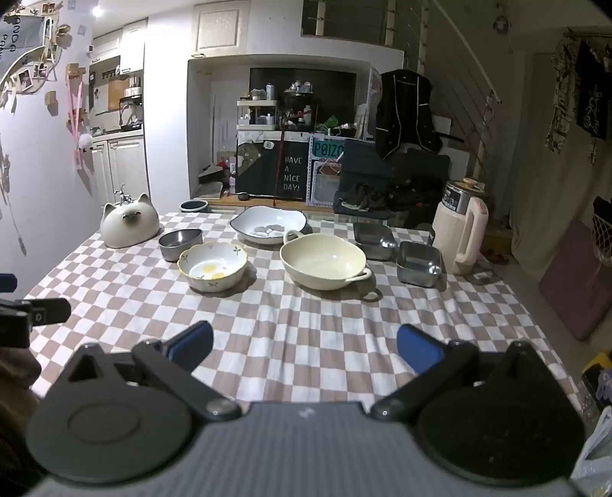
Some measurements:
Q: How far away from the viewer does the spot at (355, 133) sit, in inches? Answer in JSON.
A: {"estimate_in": 84.3}
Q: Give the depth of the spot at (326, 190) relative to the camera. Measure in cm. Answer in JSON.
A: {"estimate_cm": 230.6}
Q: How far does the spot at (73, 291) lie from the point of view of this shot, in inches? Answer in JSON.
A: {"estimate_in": 18.3}
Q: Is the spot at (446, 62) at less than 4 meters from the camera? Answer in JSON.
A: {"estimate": true}
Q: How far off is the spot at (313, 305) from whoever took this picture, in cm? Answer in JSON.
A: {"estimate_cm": 52.0}
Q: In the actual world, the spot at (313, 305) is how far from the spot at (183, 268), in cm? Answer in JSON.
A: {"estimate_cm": 27.6}
